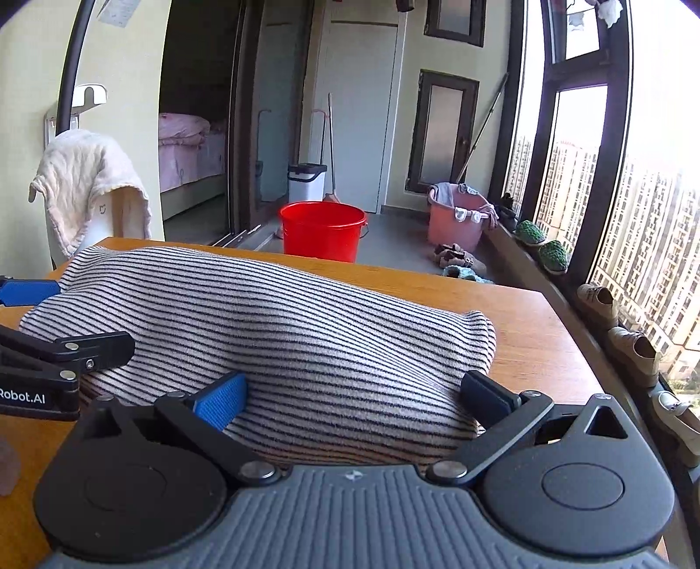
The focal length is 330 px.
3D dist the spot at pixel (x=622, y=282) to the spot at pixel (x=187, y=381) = 1244 mm
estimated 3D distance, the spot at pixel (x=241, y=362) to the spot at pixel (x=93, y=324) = 98 mm
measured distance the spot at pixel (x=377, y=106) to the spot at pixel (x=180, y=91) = 1352 mm
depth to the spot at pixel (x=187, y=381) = 138 mm
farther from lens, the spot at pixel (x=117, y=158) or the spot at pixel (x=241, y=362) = the spot at pixel (x=117, y=158)
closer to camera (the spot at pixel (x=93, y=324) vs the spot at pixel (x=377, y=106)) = the spot at pixel (x=93, y=324)
